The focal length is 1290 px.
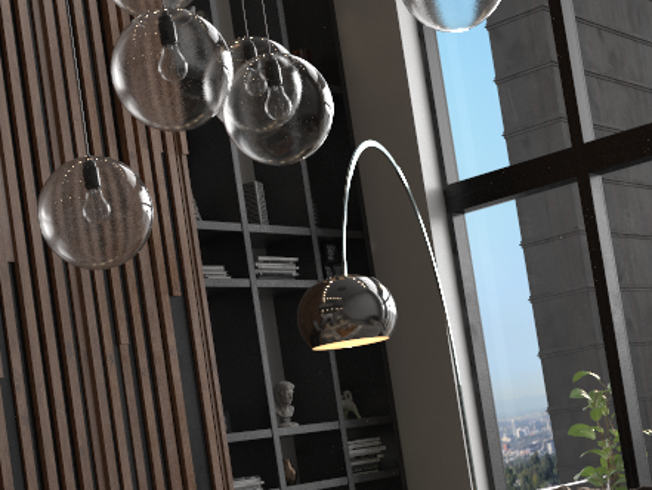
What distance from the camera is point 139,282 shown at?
567 centimetres

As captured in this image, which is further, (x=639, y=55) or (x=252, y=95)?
(x=639, y=55)

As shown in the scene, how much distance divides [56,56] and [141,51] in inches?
125

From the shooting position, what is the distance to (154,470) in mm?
5464

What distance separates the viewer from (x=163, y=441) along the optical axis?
556cm

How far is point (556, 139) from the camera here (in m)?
6.75

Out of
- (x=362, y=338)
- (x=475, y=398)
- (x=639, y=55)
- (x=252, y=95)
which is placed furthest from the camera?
(x=475, y=398)

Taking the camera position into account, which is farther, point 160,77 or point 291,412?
point 291,412

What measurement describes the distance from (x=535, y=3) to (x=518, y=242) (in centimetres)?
124

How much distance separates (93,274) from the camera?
548cm

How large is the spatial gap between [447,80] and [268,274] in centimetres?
155

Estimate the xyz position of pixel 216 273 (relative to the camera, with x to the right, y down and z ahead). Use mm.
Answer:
(-524, 141, 6289)

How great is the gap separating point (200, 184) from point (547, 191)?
1797 mm

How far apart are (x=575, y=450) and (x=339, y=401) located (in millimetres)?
1258

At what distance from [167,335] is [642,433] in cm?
243

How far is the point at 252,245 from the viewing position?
22.5ft

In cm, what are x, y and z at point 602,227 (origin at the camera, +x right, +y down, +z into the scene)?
(139, -9, 650)

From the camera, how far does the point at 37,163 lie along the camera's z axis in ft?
17.7

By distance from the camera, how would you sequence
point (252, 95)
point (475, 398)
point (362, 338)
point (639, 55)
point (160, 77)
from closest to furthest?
1. point (160, 77)
2. point (252, 95)
3. point (362, 338)
4. point (639, 55)
5. point (475, 398)

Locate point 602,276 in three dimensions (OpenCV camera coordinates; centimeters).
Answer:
(138, 16, 642)

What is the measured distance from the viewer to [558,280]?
6713 millimetres

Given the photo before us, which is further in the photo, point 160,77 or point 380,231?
point 380,231

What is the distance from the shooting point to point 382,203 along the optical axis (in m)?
7.15
